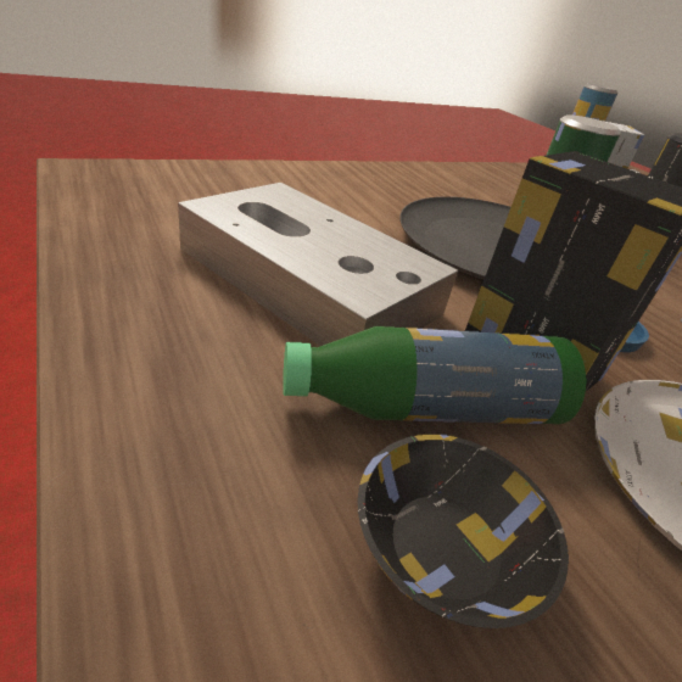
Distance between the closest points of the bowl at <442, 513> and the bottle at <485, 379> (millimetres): 20 mm
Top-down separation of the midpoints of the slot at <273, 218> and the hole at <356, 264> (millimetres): 91 mm
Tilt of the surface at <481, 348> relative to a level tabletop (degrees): 13 degrees
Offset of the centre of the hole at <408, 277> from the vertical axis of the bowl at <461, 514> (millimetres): 184 mm
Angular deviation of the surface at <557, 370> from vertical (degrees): 52 degrees
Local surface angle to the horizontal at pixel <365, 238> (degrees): 0 degrees
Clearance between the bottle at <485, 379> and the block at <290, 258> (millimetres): 7 mm
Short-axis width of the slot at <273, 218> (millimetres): 32 mm
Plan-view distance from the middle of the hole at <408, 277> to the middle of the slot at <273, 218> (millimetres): 128 mm
